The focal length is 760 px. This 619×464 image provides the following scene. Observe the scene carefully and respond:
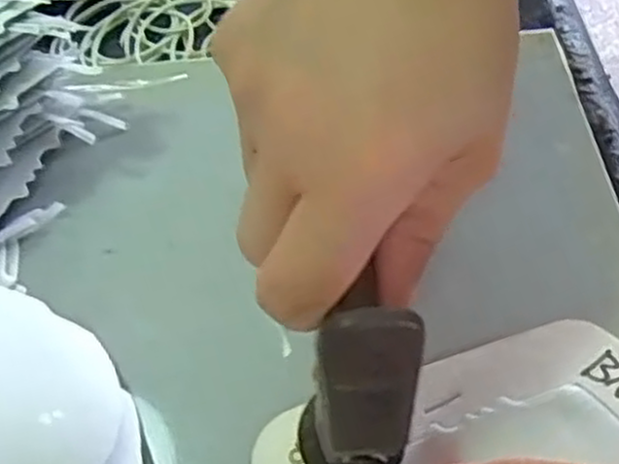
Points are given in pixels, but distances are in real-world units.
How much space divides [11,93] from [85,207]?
0.158 ft

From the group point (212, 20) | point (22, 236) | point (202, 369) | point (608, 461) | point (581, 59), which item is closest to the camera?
point (608, 461)

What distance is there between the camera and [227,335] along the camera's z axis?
0.859 feet

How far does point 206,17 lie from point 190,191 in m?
0.116

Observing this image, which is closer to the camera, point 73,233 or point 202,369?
point 202,369

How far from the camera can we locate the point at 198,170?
30.0cm

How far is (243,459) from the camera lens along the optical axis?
0.235 metres

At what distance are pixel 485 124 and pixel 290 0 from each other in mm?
61

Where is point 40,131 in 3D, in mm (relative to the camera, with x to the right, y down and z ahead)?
(-99, -39, 299)

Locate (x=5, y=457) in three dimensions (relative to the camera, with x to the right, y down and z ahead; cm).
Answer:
(-7.3, 5.4, 20.4)

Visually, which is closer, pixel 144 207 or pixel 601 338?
pixel 601 338

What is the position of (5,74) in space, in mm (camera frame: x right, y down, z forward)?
(-102, -54, 271)

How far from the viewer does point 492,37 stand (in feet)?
0.630

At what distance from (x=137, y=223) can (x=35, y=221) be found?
0.035 metres

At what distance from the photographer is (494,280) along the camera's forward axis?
262 mm

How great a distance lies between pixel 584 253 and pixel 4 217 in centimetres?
20.7

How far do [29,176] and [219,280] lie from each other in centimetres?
8.3

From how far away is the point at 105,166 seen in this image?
0.303 meters

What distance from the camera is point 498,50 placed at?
0.194m

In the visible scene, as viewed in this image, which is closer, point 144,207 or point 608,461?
point 608,461

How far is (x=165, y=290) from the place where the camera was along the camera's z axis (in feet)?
0.901

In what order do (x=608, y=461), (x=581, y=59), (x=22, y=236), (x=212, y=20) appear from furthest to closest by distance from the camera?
1. (x=212, y=20)
2. (x=581, y=59)
3. (x=22, y=236)
4. (x=608, y=461)

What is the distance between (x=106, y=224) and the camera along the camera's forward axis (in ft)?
0.948
